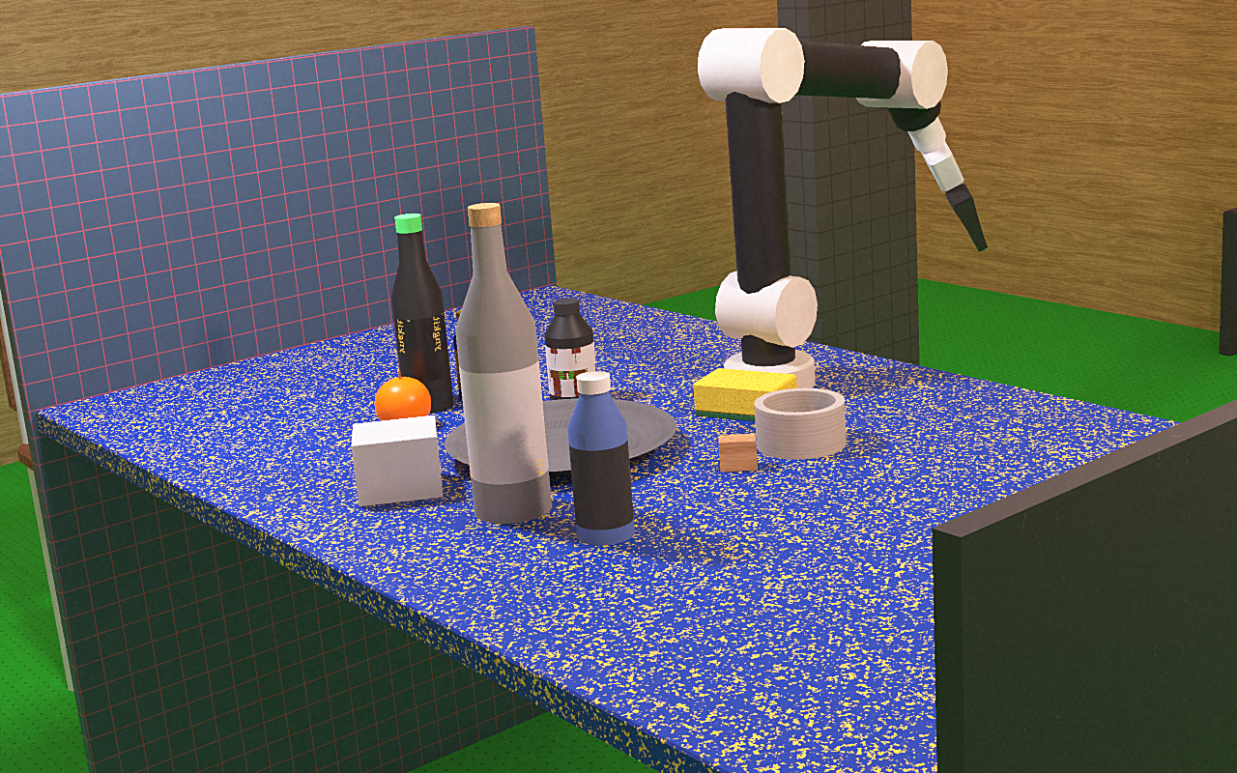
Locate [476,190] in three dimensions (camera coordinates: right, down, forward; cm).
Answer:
(-20.9, -28.9, 245.1)

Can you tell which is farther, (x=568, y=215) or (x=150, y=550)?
(x=568, y=215)

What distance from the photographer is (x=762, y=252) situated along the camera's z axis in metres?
1.877

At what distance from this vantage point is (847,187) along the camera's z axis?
2.935 metres

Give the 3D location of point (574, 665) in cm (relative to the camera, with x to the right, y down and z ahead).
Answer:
(-3.4, 21.6, 128.3)

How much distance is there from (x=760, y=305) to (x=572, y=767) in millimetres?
967

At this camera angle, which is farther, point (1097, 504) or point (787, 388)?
point (787, 388)

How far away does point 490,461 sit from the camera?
157.3 cm

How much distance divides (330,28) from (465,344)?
10.520 feet

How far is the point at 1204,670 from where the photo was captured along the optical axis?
1.058 m

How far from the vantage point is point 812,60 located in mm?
1870

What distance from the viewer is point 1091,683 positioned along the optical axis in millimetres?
979

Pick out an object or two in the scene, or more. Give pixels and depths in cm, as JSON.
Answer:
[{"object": "bottle", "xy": [600, 464], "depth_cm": 149.4}]

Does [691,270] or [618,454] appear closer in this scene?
[618,454]

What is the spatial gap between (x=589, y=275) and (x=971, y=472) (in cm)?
365.6

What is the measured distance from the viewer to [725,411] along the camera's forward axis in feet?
6.065

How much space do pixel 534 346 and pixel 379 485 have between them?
0.231 meters

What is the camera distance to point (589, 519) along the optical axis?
4.963 feet
